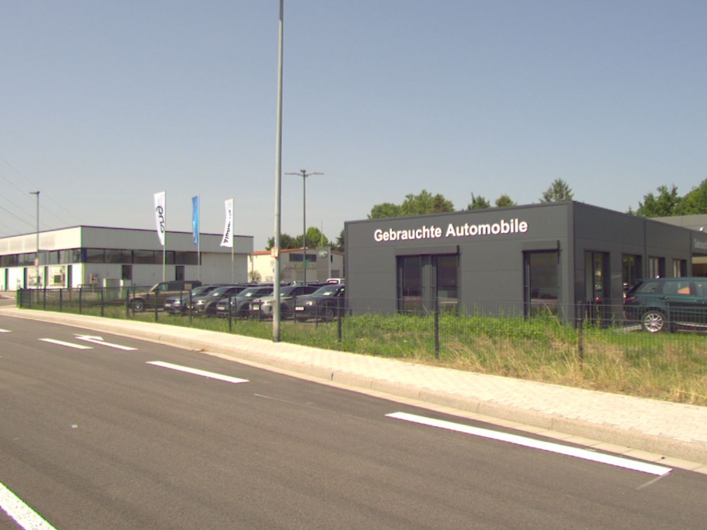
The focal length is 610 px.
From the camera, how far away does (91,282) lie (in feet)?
201

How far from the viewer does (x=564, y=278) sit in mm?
22512

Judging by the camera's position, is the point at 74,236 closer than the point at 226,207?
No

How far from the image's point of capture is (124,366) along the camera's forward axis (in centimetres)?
1168

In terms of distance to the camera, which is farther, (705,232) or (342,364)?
(705,232)

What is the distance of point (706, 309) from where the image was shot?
17358mm

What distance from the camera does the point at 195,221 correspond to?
4551 centimetres

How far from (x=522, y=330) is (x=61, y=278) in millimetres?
58669

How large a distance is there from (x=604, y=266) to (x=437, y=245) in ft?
19.1

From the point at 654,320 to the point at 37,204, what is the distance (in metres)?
39.2

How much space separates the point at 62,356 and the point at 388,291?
12644 mm

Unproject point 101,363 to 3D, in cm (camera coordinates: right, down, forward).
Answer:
(-501, 191, 1210)

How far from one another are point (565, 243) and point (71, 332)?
16.8 meters

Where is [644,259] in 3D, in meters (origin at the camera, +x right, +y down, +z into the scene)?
(11.46, -0.21, 23.78)

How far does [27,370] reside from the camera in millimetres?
11124

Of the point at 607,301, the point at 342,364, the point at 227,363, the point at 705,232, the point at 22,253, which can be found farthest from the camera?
the point at 22,253

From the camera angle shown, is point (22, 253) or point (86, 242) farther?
point (22, 253)

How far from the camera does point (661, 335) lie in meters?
17.6

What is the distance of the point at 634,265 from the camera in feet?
78.2

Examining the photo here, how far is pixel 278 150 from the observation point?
13990mm

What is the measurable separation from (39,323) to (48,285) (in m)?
46.7

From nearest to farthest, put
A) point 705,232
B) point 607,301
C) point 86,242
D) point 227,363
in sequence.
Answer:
point 227,363, point 607,301, point 705,232, point 86,242

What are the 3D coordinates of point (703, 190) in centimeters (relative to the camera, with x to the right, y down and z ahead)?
(4441, -921, 7637)
